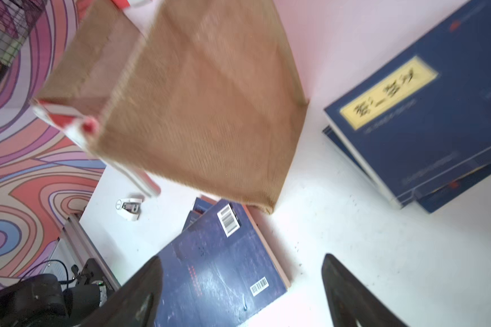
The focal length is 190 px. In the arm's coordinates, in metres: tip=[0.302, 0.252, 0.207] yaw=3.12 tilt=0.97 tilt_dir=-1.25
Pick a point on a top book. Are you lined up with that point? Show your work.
Top book: at (431, 120)
Where the gripper would land if lowered straight down: (308, 255)
Gap right in the picture ≈ 0.148 m
Gap up in the picture ≈ 0.122 m
Picture right, in the arm's axes = (cos(yaw), sin(yaw)) = (cos(3.12), sin(3.12)) = (-1.000, 0.022)
Picture up, in the arm's axes = (-sin(yaw), cos(yaw)) = (-0.022, -1.000)
Move = gap right × picture right + gap up × picture up = 0.148 × (-1.000, 0.022) + 0.122 × (-0.022, -1.000) = (-0.151, -0.119) m
Goal = tip + move = (0.302, 0.252) + (-0.151, -0.119) = (0.151, 0.133) m
Distance to move = √((-0.151)² + (-0.119)²) = 0.192 m
Lined up (within 0.02 m)? 0.192 ≥ 0.02, so no
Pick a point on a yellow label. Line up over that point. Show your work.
Yellow label: at (414, 75)
Where the gripper would land if lowered straight down: (308, 255)
Gap right in the picture ≈ 0.148 m
Gap up in the picture ≈ 0.176 m
Picture right, in the arm's axes = (cos(yaw), sin(yaw)) = (cos(3.12), sin(3.12)) = (-1.000, 0.022)
Picture up, in the arm's axes = (-sin(yaw), cos(yaw)) = (-0.022, -1.000)
Move = gap right × picture right + gap up × picture up = 0.148 × (-1.000, 0.022) + 0.176 × (-0.022, -1.000) = (-0.152, -0.173) m
Goal = tip + move = (0.302, 0.252) + (-0.152, -0.173) = (0.150, 0.079) m
Distance to move = √((-0.152)² + (-0.173)²) = 0.230 m
Lined up before moving (within 0.02 m)? 0.230 ≥ 0.02, so no
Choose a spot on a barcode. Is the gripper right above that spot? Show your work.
Barcode: at (229, 222)
Where the gripper would land if lowered straight down: (308, 255)
Gap right in the picture ≈ -0.113 m
Gap up in the picture ≈ 0.042 m
Picture right, in the arm's axes = (cos(yaw), sin(yaw)) = (cos(3.12), sin(3.12)) = (-1.000, 0.022)
Picture up, in the arm's axes = (-sin(yaw), cos(yaw)) = (-0.022, -1.000)
Move = gap right × picture right + gap up × picture up = -0.113 × (-1.000, 0.022) + 0.042 × (-0.022, -1.000) = (0.112, -0.044) m
Goal = tip + move = (0.302, 0.252) + (0.112, -0.044) = (0.414, 0.208) m
Distance to move = √(0.112² + (-0.044)²) = 0.120 m
Lined up (within 0.02 m)? 0.120 ≥ 0.02, so no
